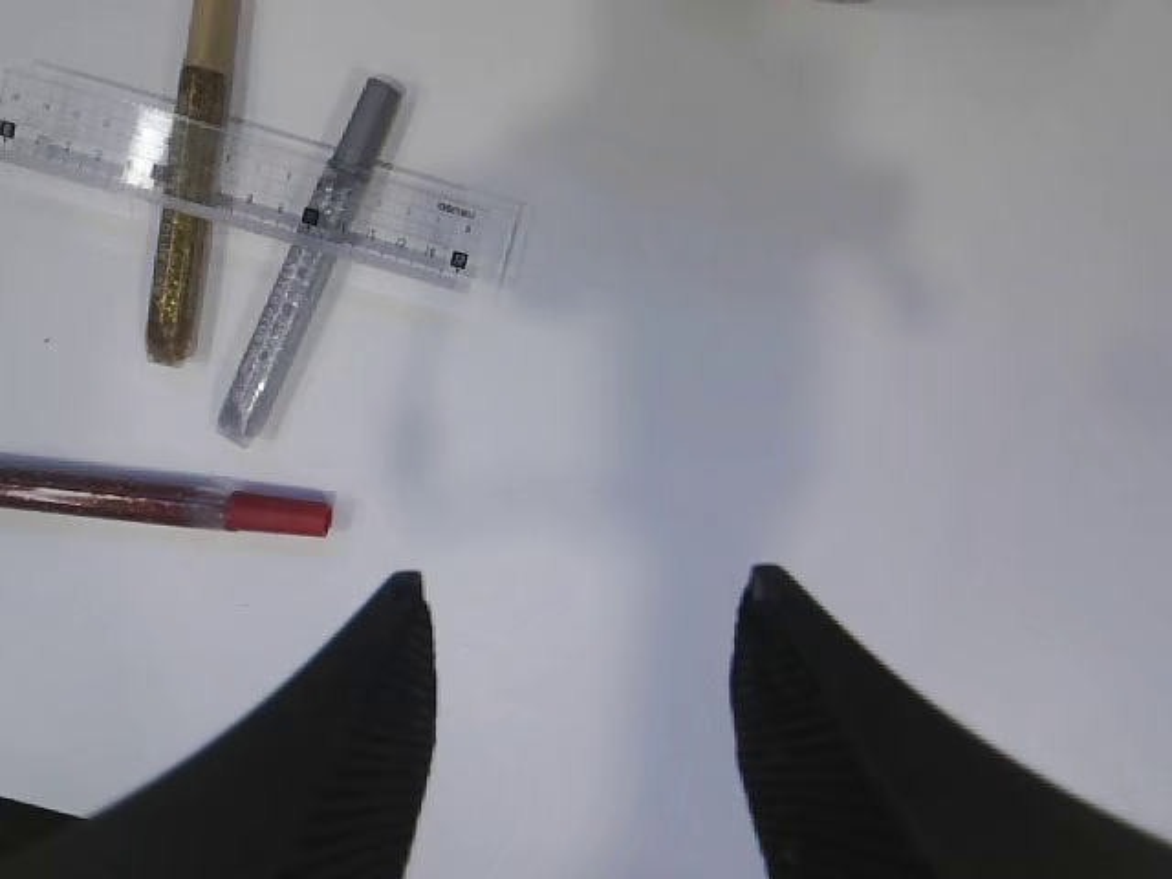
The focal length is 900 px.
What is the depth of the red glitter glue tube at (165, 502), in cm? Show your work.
Physical span: about 1.9 cm
Edge pixels: (163, 524), (169, 471)
Apparent span = sqrt((169 - 163)^2 + (524 - 471)^2) = 53 px
Depth = focal length * physical span / apparent span = 900 * 1.9 / 53 = 32.3 cm
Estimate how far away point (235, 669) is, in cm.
31.9
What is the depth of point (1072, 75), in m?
0.32
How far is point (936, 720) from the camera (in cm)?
8.2
